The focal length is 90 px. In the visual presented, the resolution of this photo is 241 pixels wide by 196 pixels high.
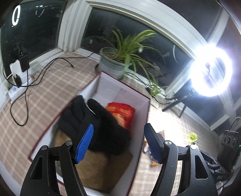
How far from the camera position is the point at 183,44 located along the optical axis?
0.297 metres

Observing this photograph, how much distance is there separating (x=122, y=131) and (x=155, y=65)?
415 mm

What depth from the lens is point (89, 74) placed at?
39.9 cm

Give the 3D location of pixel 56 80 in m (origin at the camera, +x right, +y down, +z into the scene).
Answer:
(-0.248, -0.080, 0.303)

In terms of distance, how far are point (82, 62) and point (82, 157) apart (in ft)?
1.550

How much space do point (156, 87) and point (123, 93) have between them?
0.187 m

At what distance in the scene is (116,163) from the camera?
188mm

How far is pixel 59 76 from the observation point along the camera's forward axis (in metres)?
0.320

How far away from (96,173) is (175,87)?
0.567m

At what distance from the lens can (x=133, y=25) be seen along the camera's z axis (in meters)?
0.341

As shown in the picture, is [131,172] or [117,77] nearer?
[131,172]

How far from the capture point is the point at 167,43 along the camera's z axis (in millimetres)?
357

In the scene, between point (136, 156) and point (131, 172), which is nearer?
point (131, 172)

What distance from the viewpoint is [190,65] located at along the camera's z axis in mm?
376

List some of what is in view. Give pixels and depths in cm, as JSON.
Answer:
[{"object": "box", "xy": [144, 115], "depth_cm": 25.8}, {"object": "red pouch", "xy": [122, 113], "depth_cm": 27.2}, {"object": "brown cloth", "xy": [102, 166], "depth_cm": 17.4}]

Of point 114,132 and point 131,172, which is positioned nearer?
point 131,172

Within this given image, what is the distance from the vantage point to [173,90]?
49.8 cm

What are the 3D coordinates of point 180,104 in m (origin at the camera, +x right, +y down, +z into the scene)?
(0.458, 0.034, 0.577)
